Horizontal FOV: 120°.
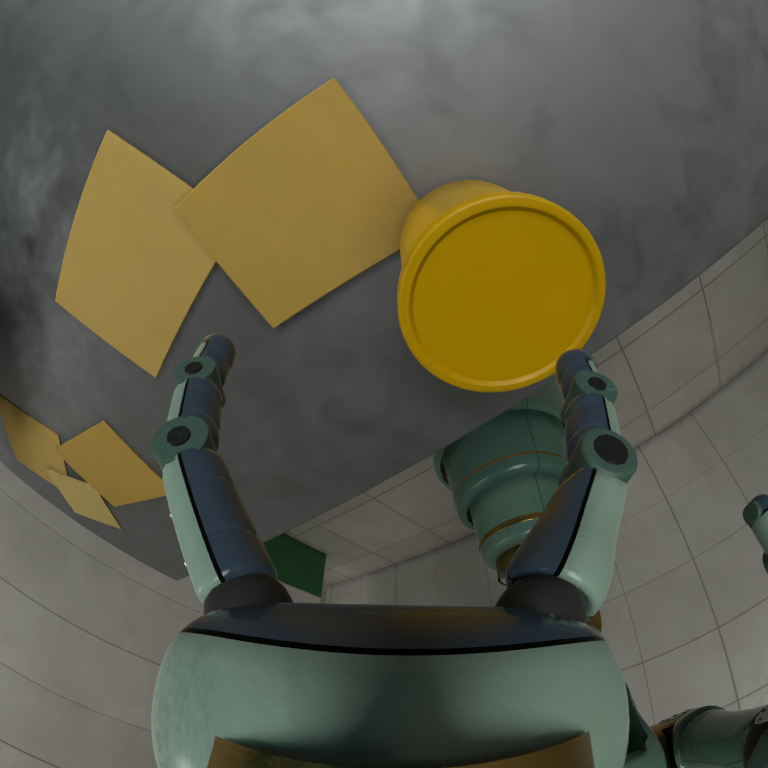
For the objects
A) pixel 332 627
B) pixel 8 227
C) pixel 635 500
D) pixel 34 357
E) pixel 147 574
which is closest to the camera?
pixel 332 627

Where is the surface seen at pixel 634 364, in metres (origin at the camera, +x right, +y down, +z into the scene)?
(0.914, -0.071, 1.127)

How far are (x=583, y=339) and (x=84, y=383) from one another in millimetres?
463

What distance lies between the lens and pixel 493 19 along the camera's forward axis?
0.446 feet

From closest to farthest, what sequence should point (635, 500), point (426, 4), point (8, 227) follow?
point (426, 4), point (8, 227), point (635, 500)

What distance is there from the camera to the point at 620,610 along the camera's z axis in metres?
1.012

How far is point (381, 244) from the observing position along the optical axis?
23.1 centimetres

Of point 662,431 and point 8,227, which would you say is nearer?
point 8,227

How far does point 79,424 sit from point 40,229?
258mm

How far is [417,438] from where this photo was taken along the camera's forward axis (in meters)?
0.344

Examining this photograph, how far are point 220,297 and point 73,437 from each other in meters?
0.353

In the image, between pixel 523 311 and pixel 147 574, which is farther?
pixel 147 574

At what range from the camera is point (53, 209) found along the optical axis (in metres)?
0.200

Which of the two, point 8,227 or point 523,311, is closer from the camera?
point 523,311

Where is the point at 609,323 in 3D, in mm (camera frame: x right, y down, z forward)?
(186, -50, 261)

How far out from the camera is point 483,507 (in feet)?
1.871

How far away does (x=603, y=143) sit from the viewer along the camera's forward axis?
178mm

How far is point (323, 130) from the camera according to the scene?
0.604 ft

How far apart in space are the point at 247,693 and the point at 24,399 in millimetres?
586

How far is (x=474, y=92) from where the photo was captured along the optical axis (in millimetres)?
169

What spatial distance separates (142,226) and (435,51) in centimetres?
23.5

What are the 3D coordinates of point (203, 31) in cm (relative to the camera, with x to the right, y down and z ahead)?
(-11.6, -22.6, 13.7)

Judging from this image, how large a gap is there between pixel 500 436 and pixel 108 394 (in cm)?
57.5
